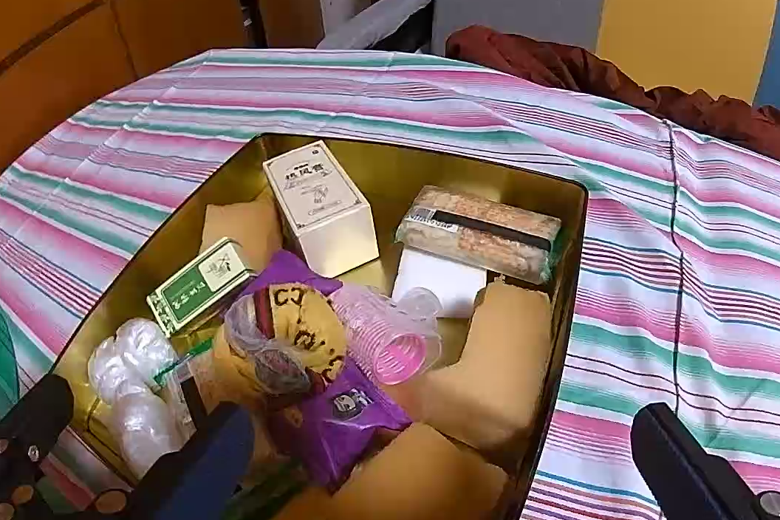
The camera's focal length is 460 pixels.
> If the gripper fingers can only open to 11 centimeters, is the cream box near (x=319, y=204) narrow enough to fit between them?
Yep.
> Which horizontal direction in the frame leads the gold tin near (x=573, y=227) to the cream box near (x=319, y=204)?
left
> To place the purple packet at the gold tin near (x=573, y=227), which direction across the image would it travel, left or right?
right
